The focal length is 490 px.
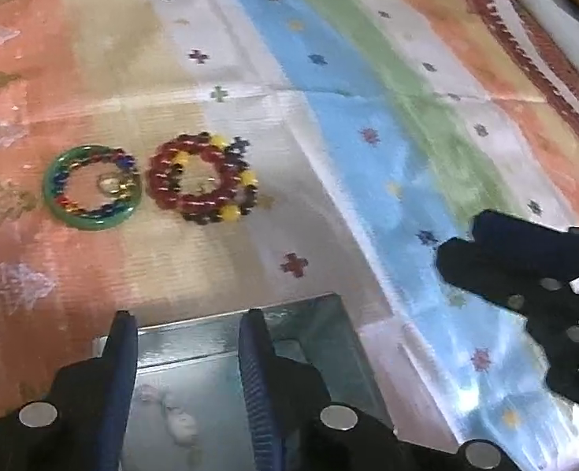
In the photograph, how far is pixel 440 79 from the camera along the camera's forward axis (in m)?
0.60

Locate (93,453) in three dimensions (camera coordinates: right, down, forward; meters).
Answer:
(-0.031, 0.037, 0.070)

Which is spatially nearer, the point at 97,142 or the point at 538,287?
the point at 538,287

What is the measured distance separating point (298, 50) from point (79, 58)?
239 millimetres

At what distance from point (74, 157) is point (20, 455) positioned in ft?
1.03

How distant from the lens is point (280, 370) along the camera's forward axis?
0.10m

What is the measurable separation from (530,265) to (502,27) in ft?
2.73

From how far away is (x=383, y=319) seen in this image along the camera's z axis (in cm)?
34.3

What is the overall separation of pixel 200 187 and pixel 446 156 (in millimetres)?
281

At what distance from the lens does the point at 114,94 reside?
1.249 feet

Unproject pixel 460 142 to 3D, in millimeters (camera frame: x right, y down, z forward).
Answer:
(201, -103, 529)

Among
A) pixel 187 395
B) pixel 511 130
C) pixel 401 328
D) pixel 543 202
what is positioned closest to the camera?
pixel 187 395

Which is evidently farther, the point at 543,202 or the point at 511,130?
the point at 511,130

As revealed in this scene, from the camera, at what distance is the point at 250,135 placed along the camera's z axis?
40.9 centimetres

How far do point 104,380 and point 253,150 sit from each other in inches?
12.94

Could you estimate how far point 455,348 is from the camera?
1.215ft

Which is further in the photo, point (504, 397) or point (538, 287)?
point (504, 397)

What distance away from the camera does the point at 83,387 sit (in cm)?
8.5

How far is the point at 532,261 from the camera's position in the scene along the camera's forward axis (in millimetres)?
178

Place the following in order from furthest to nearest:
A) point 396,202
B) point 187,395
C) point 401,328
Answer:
point 396,202, point 401,328, point 187,395

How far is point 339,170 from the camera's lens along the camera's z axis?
0.43m

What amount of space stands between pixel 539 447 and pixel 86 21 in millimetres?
581

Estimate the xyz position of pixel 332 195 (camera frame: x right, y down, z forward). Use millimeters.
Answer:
(36, -33, 404)
